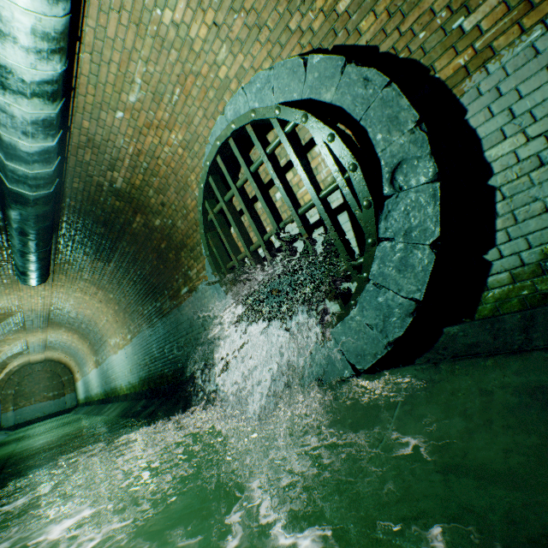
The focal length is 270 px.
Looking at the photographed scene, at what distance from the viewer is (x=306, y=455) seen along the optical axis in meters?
1.96

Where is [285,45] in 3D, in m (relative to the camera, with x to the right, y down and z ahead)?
(0.12, -2.36, 2.83)

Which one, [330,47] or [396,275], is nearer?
[396,275]

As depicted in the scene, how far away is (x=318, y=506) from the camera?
4.60 ft

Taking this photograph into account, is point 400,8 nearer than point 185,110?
Yes

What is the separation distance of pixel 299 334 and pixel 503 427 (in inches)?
78.1

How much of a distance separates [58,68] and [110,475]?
4494 millimetres

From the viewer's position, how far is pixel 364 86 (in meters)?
2.25

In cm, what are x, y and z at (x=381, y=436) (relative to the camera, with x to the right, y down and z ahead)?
(71, 107, 181)

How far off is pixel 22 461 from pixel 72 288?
5212 mm

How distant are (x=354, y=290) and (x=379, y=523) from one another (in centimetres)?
167

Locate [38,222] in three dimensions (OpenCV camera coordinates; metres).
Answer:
(-3.89, -0.86, 4.52)

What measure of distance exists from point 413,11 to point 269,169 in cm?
166

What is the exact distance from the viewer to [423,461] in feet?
4.76

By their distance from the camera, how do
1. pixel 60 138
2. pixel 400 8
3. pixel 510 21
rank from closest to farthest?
1. pixel 510 21
2. pixel 400 8
3. pixel 60 138

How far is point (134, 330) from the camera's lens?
8758mm

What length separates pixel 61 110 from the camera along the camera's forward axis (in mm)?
3129

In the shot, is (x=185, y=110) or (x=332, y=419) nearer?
(x=332, y=419)

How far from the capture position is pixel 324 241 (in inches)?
119

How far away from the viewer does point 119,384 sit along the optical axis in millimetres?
11000

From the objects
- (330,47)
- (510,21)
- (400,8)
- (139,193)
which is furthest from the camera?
(139,193)

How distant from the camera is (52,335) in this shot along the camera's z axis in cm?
1545

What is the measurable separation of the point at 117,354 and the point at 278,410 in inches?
402
